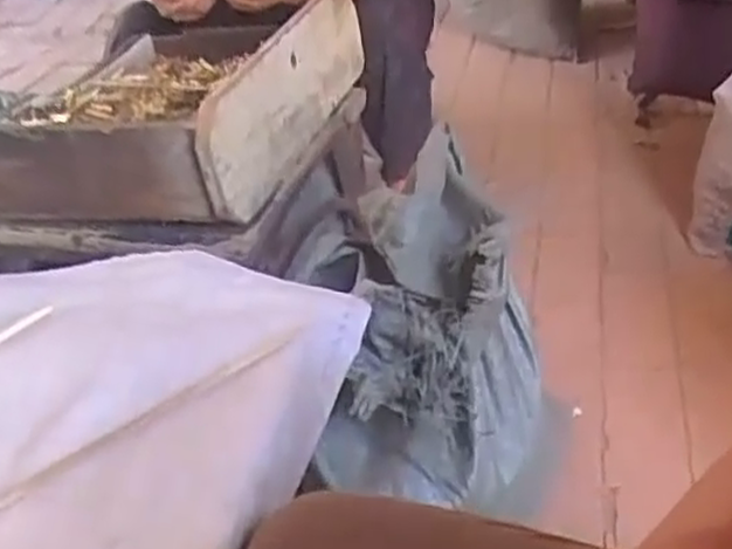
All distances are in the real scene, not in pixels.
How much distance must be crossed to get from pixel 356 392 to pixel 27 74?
6.872 feet

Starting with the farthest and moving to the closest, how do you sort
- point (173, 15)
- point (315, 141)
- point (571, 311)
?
point (571, 311) → point (173, 15) → point (315, 141)

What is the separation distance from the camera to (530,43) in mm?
2829

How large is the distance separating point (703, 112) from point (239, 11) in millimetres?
1112

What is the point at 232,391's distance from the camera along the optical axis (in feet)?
1.814

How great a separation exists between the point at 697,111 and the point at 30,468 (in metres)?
1.717

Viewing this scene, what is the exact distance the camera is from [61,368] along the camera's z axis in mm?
598

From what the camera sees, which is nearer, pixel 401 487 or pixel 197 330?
pixel 197 330

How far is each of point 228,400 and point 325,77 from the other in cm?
73.9

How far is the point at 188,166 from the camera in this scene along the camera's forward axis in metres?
0.958

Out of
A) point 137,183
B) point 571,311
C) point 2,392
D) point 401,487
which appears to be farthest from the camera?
point 571,311

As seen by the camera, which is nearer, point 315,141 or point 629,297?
point 315,141

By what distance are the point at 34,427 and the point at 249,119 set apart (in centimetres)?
48.6

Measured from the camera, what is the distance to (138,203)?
1019 millimetres

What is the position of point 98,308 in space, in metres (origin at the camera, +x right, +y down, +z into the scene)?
(-0.188, 0.023, 0.651)

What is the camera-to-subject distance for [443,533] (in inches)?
17.60

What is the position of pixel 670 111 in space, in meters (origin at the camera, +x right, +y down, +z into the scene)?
(0.677, -0.362, 1.885)

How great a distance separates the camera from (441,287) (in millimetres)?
855

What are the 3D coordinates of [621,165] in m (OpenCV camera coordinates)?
(0.501, -0.213, 1.675)

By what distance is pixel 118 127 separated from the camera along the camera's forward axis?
0.938 meters

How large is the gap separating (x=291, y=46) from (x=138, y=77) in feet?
0.847

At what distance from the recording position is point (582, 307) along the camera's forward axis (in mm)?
1583

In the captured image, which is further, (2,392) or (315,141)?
(315,141)
